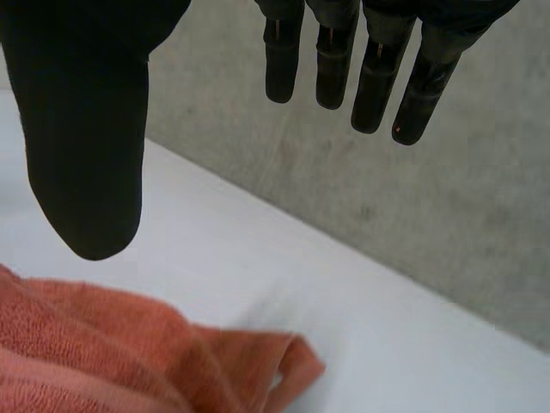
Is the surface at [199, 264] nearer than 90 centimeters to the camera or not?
Yes.

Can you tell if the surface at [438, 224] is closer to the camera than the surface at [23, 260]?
No.

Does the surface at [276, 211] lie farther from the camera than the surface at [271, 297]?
Yes.

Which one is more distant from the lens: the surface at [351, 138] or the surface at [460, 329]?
The surface at [351, 138].

